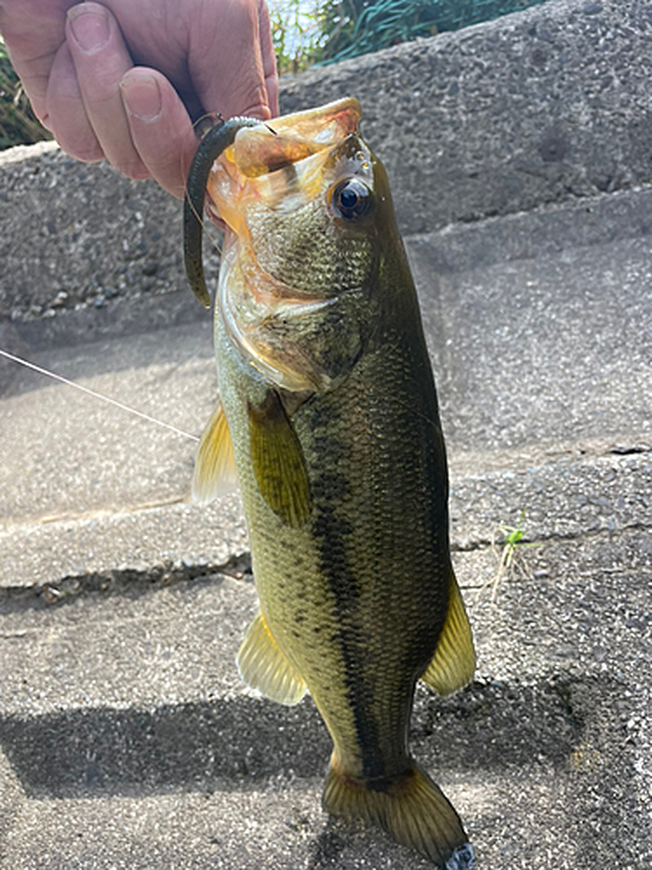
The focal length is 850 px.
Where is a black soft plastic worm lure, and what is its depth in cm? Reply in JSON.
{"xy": [199, 195], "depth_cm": 33.3}
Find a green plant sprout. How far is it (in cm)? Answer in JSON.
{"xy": [508, 555], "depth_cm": 48.8}
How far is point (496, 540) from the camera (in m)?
0.502
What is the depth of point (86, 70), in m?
0.355
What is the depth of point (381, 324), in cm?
34.2
